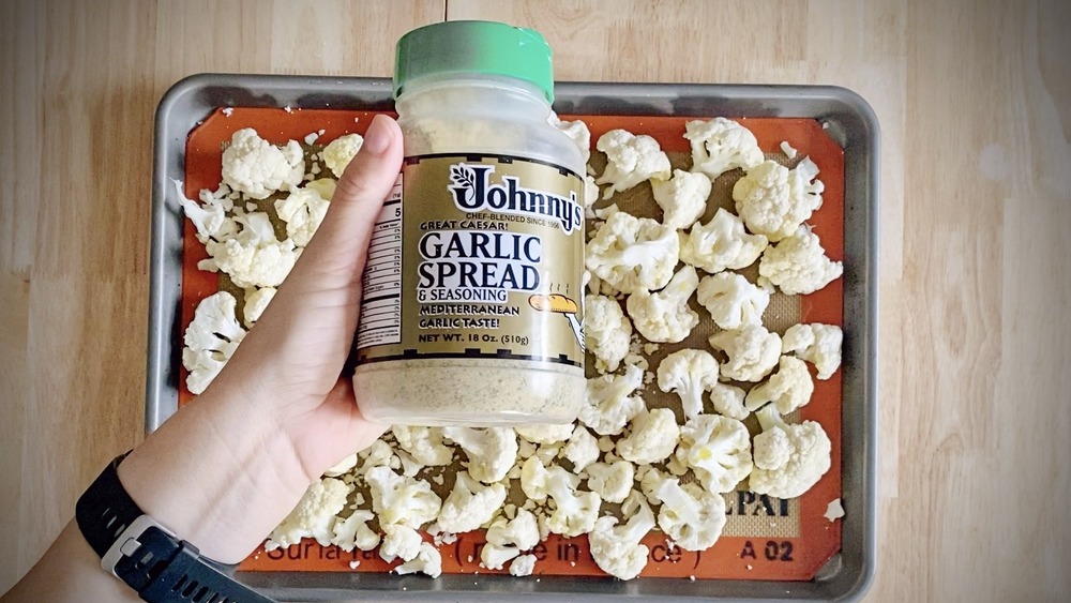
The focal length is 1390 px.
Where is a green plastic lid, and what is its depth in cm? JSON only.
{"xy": [473, 54], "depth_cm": 61.2}
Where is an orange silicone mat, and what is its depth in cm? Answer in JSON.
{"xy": [752, 514], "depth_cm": 85.3}
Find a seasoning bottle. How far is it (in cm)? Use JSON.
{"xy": [476, 240], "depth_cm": 61.1}
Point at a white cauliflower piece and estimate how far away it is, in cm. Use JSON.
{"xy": [210, 340], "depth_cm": 84.6}
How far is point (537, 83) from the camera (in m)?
0.627
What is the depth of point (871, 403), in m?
0.841
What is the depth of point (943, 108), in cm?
87.7
